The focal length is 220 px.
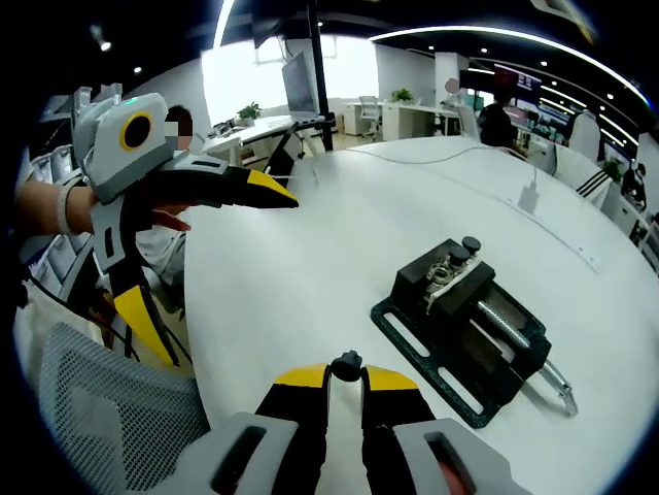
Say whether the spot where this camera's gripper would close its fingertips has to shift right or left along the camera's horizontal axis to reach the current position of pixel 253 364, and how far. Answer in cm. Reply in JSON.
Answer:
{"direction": "left", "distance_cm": 8.2}

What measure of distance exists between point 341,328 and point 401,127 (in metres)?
3.979

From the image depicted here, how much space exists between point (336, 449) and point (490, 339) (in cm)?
14.8

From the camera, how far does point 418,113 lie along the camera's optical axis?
311.1cm

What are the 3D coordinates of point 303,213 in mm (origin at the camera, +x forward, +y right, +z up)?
(346, -61, 76)

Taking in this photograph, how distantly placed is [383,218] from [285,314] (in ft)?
0.659

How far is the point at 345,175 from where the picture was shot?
45.5 centimetres

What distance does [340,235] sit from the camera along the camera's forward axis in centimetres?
29.6

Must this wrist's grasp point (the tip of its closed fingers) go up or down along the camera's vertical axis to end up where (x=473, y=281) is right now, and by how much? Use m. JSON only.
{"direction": "up", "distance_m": 0.044}

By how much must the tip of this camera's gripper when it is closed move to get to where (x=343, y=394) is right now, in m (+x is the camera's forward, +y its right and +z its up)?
(0.023, -0.002, -0.043)

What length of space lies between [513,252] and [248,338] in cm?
35.7

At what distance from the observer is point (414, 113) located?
3082mm

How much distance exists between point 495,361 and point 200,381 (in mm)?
260

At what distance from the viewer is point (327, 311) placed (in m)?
0.208

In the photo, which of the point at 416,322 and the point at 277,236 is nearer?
the point at 416,322

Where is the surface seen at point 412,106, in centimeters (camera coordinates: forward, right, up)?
(278.3, 117.3, 251.8)

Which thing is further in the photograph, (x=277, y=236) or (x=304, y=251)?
(x=277, y=236)

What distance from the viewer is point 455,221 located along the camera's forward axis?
1.000 feet

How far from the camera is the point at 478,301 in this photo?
0.509 feet

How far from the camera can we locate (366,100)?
341.2 centimetres

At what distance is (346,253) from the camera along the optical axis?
0.268 meters

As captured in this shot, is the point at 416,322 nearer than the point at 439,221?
Yes

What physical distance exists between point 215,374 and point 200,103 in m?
4.390

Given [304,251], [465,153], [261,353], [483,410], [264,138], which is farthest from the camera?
[465,153]

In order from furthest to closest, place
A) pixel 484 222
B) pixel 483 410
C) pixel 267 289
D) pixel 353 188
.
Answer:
pixel 353 188, pixel 484 222, pixel 267 289, pixel 483 410

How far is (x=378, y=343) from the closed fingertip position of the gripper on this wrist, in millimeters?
62

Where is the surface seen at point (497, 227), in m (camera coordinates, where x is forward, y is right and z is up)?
(0.289, 0.259, 0.055)
